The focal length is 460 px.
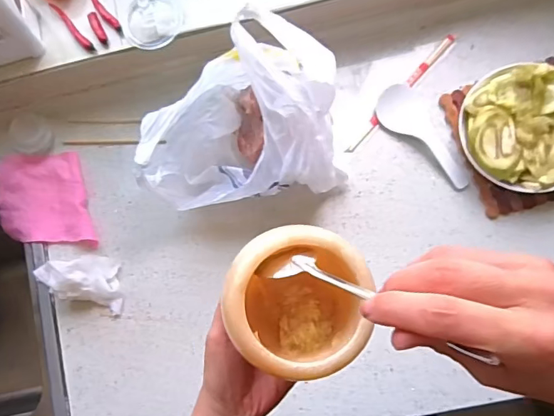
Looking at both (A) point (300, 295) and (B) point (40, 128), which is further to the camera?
(B) point (40, 128)

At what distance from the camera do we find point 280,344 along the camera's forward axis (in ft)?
1.123

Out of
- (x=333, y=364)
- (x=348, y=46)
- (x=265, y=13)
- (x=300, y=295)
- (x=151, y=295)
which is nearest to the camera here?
(x=333, y=364)

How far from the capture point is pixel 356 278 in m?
0.308

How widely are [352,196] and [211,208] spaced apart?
20.4 centimetres

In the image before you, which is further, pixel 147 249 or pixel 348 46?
pixel 348 46

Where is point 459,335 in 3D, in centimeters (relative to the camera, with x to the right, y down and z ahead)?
(8.0, 5.7, 21.0)

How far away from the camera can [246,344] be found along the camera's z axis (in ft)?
0.958

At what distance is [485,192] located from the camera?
680 millimetres

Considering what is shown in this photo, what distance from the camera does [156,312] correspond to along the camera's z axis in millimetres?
652

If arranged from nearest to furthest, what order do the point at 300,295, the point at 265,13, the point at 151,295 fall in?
the point at 300,295 < the point at 265,13 < the point at 151,295

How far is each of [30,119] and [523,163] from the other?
2.303 feet

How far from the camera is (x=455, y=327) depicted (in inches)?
8.27

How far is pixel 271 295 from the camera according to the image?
1.161 ft

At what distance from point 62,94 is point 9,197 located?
7.06 inches

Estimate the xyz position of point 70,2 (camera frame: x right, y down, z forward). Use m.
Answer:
(-0.294, -0.286, 0.666)

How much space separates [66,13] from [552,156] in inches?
26.96

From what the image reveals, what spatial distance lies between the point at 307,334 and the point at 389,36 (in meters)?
0.560

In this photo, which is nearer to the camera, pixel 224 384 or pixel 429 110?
pixel 224 384

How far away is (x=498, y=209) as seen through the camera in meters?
0.676

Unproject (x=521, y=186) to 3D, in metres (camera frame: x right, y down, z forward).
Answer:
(0.316, -0.024, 0.649)

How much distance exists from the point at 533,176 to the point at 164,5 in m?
0.536

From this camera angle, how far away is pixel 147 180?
0.583 meters
